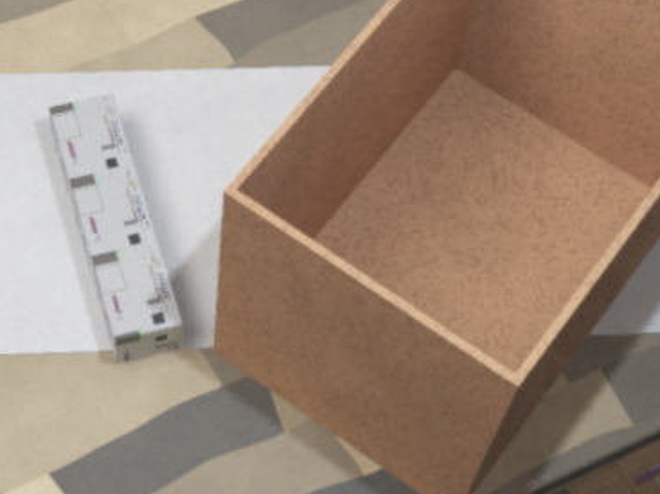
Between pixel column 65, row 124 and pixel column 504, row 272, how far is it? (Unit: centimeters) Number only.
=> 32.6
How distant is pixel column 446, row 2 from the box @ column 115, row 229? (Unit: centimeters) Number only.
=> 26.9
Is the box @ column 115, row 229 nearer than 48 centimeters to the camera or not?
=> No.
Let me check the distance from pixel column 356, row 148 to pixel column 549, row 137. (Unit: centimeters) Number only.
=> 17.4
